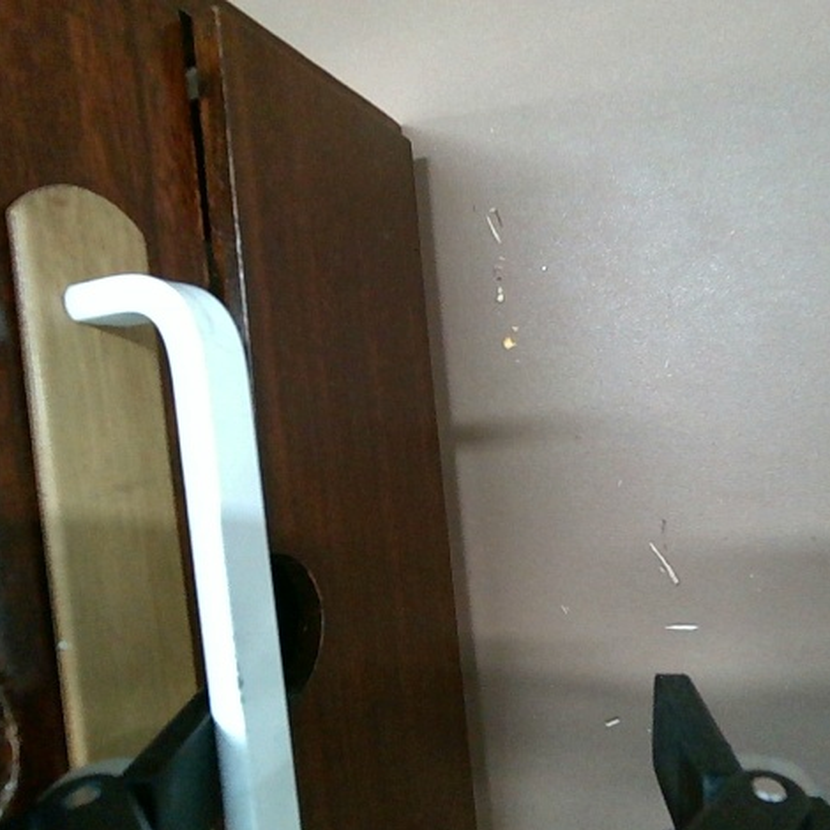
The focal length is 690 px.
**Question:** From the gripper's perspective, how far above or below its aim is the brass plate near (96, 495)? Reply in plain English.
**Answer:** On the wrist cam picture, the brass plate near (96, 495) is away from where the fingers aim, vertically, by 5.2 centimeters up.

**Question:** Robot: what's my move to the handle near (211, 513) in my own frame, on all axes? Reply in plain English.
**Answer:** From the current fingertip position, the handle near (211, 513) is reached by moving 4.2 centimeters to the left, 5.0 centimeters up and 3.4 centimeters back.

**Question:** to reach the brass plate near (96, 495) do the jaws go right?
**Answer:** no

**Question:** Work out how far the brass plate near (96, 495) is from the camera's viewpoint. Reply in plain English.
**Answer:** Looking through the camera, the brass plate near (96, 495) is about 13.7 centimeters away.

